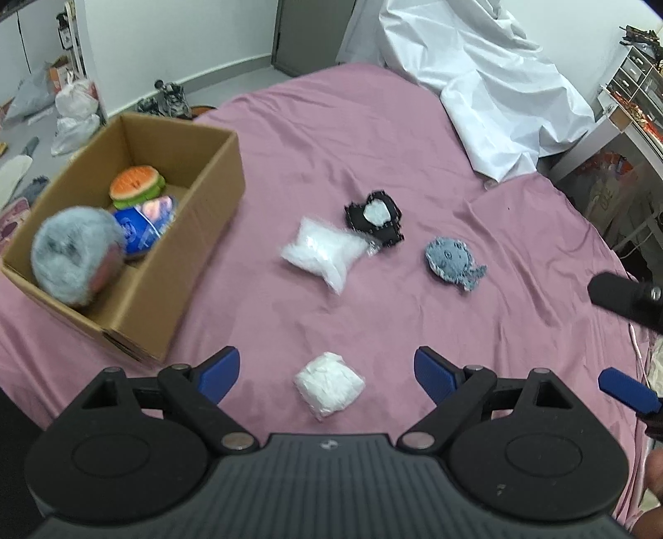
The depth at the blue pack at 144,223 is 9.8 in.
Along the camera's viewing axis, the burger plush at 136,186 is 10.2 in out.
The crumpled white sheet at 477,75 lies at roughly 19.8 in from the camera.
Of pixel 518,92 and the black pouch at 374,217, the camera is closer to the black pouch at 374,217.
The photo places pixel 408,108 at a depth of 18.2 in.
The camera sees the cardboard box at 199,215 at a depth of 8.6 in.
